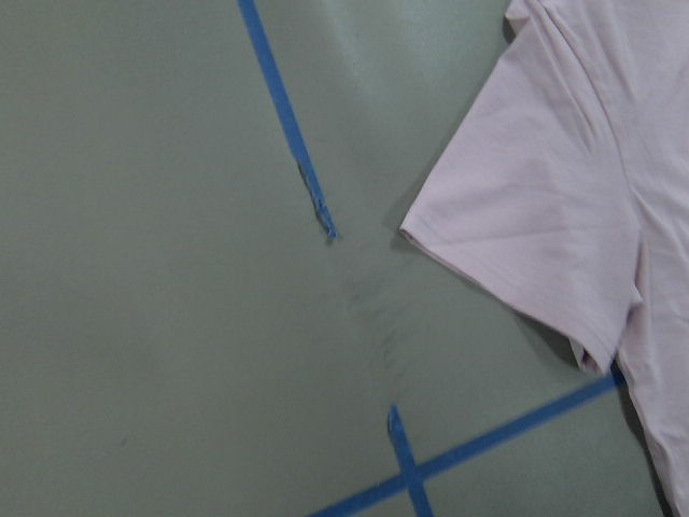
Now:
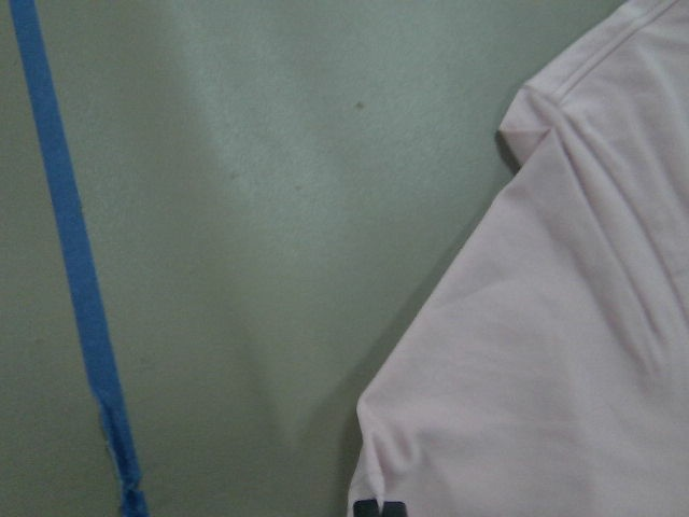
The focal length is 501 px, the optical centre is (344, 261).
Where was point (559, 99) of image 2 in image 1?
out of view
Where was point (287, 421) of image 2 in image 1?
[396, 173]
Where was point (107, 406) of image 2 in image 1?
[301, 162]
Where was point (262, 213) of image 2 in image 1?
[373, 61]
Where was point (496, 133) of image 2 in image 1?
[503, 18]
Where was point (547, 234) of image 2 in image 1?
[533, 78]
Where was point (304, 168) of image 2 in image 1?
[394, 35]
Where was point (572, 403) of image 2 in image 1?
[545, 169]
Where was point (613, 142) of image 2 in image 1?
[571, 26]
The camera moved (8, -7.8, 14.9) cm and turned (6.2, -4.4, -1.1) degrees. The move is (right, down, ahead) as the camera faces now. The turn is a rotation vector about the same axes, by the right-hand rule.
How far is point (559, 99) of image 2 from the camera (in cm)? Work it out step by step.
Match in image 1: out of view, so can't triangulate
Estimated depth ≈ 22.6 cm
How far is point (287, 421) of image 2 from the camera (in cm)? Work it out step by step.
Match in image 1: (396, 173)
Lens distortion: small
Without the rotation = (396, 173) rotated by (-6.2, 4.4, 1.1) degrees = (436, 229)
Shift in y = 229 − 421 = -192 px
Pixels from centre = 229 − 261 = -32 px
Depth = (focal length × move down − pixels from centre × move ahead) / shift = (501 × (-7.8) − (-32) × 14.9) / (-192) = (-3907.8 − (-476.8)) / (-192) = -3431 / (-192) = 17.9 cm
